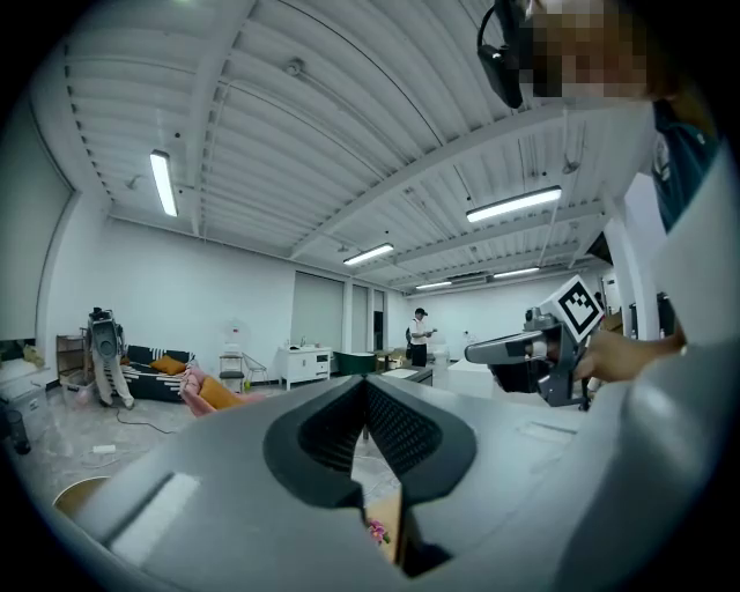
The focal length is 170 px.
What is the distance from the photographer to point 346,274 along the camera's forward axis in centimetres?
484.8

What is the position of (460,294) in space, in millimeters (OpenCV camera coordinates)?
(3237, 7, 5539)

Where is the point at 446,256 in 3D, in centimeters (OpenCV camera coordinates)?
(200.9, -94.8, 406.2)

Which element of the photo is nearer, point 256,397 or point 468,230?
point 256,397

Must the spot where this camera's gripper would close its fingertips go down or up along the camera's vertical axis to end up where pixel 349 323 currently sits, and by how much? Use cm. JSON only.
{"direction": "down", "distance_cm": 79.2}

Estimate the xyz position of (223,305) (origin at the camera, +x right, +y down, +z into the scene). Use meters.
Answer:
(-2.734, 0.227, 2.802)

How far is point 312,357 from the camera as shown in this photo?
137.63 inches

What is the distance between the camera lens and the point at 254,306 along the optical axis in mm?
3241

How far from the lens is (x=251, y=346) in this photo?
307.1 cm

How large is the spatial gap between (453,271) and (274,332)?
498.9 cm

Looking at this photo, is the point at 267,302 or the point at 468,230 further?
the point at 267,302

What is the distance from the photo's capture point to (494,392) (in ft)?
7.001

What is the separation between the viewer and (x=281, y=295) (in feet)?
12.155

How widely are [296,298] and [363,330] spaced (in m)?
2.351

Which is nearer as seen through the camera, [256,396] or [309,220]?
[256,396]

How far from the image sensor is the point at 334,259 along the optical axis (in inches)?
170.17

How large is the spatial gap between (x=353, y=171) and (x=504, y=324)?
577.9 centimetres

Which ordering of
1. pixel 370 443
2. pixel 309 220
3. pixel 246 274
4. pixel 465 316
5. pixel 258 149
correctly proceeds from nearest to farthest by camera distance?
pixel 258 149, pixel 370 443, pixel 309 220, pixel 246 274, pixel 465 316

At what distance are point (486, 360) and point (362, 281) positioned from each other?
5.349m

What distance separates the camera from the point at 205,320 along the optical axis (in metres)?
2.520

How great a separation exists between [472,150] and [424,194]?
0.918m

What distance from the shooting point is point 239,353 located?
268.4cm

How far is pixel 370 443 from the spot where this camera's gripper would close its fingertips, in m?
2.151

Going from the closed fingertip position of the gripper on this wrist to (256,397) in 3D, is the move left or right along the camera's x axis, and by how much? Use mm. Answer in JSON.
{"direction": "left", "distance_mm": 1033}

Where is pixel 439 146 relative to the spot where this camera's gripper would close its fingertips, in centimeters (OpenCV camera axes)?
(71.4, -150.4, 121.7)

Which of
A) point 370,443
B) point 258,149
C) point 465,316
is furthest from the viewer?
point 465,316

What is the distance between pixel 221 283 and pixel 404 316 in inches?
206.59
